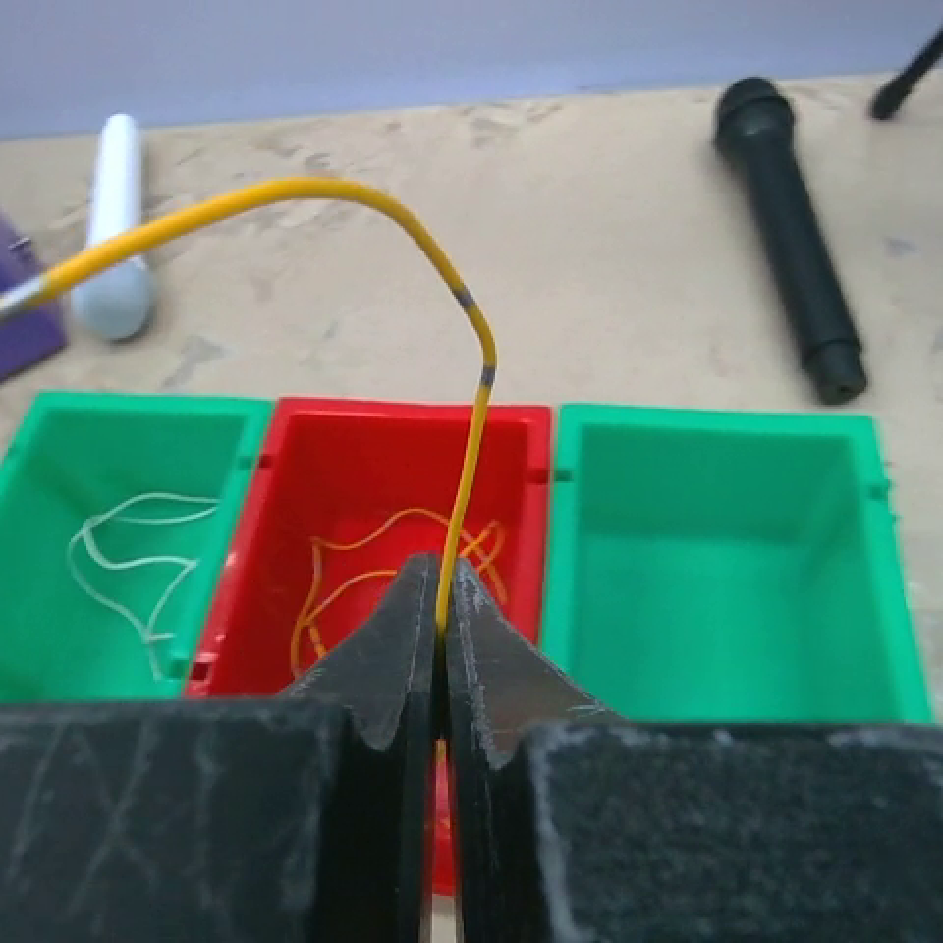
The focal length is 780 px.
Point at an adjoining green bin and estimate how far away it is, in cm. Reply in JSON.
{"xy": [727, 580], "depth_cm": 34.3}
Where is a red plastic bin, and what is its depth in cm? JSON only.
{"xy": [346, 462], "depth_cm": 34.8}
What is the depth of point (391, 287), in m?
0.480
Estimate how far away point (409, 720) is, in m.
0.074
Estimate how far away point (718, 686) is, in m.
0.318
